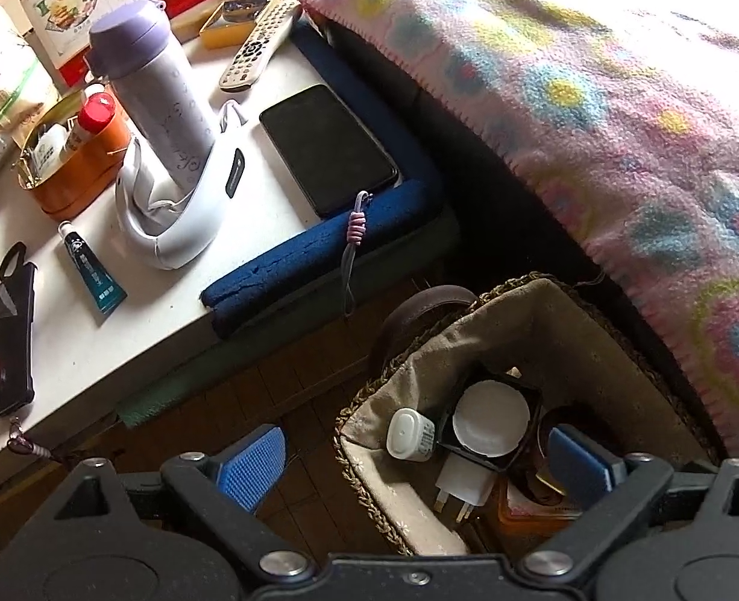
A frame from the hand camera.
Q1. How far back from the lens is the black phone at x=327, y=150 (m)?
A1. I'd estimate 0.376 m.

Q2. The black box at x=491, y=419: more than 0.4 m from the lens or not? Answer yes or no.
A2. No.

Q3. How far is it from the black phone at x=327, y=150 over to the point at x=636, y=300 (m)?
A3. Just about 0.274 m.

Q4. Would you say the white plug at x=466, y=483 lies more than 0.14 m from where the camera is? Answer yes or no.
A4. Yes.

